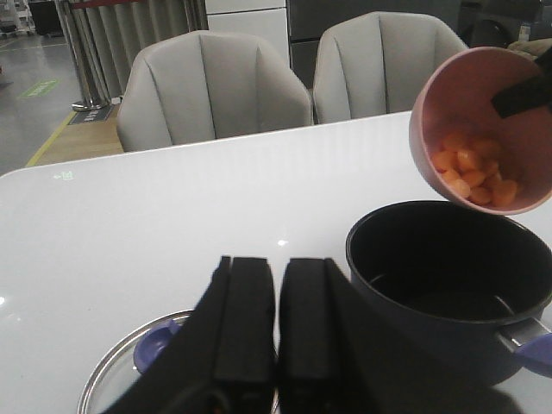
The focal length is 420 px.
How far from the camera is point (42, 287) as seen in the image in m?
0.512

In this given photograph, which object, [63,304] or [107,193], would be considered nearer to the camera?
[63,304]

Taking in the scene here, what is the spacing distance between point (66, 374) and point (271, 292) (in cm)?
38.9

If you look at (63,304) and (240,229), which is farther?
(240,229)

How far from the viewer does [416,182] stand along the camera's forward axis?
2.172 ft

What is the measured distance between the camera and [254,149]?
2.723ft

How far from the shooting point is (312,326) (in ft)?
0.281

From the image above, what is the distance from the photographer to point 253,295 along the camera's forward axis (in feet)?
0.301

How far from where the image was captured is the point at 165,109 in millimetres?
1101

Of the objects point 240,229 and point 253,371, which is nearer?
point 253,371

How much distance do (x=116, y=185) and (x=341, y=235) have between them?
411 millimetres

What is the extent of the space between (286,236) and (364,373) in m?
0.498

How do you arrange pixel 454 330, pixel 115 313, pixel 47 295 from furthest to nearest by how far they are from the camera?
pixel 47 295 → pixel 115 313 → pixel 454 330

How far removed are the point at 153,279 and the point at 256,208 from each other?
18.9cm

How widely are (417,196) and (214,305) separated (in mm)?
582

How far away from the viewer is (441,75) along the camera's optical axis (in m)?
0.344

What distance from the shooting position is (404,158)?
74.1 centimetres

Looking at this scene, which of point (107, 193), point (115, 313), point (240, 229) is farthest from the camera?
point (107, 193)

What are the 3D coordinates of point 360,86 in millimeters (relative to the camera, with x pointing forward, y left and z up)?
(1188, -233, 283)

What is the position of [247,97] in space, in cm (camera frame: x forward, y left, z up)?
(113.9, 7.7, 24.5)

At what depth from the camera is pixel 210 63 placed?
113.8 cm

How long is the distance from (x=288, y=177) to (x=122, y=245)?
11.13 inches

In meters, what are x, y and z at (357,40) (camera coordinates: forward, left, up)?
(1.178, -0.224, 0.407)
